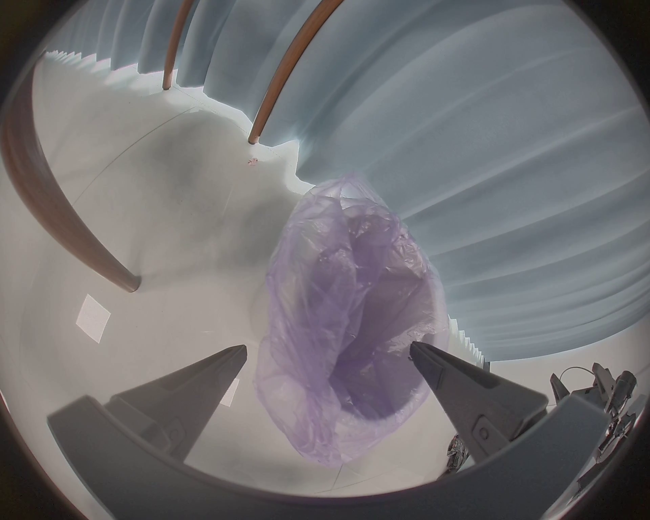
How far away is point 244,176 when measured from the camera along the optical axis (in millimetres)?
371

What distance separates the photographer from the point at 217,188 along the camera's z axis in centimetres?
32.5

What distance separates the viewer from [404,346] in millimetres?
190

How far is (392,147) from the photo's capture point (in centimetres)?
32.1

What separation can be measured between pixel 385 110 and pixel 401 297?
0.323 metres

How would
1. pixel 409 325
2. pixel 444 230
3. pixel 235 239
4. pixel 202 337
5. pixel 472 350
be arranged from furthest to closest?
pixel 472 350 → pixel 444 230 → pixel 235 239 → pixel 202 337 → pixel 409 325

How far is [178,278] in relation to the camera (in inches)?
9.63

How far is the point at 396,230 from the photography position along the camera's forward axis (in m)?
0.209

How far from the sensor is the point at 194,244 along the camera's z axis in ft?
0.902

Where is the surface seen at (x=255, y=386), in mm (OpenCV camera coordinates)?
(-133, 238, 273)

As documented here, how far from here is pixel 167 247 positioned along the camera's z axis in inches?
9.53

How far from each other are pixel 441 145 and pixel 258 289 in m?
0.448

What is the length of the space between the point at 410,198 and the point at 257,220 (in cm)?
32.9

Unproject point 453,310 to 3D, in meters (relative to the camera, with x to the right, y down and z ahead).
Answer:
(0.659, 0.257, 0.765)

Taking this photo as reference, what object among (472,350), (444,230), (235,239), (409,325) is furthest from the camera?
(472,350)

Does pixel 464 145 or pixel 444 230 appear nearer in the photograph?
pixel 464 145

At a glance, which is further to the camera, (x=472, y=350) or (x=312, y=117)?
(x=472, y=350)

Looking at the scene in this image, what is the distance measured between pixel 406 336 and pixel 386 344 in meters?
0.027

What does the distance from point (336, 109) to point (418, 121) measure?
16.2cm

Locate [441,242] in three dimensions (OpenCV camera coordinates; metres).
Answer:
(0.302, -0.046, 0.406)

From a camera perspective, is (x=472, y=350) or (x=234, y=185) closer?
(x=234, y=185)

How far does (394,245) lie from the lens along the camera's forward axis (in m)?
0.220

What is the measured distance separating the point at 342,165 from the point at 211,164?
1.024 ft
